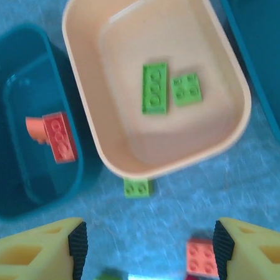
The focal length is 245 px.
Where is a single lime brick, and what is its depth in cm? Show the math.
Location: (137, 187)
Edges: (124, 188), (149, 188)
Size in the image = 149 - 124 = 25 px
Actual size ≈ 3.1 cm
Depth = focal length × actual size / size in the image = 245 × 3.1 / 25 = 30.4 cm
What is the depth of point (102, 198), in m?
0.330
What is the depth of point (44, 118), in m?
0.327
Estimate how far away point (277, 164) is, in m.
0.262
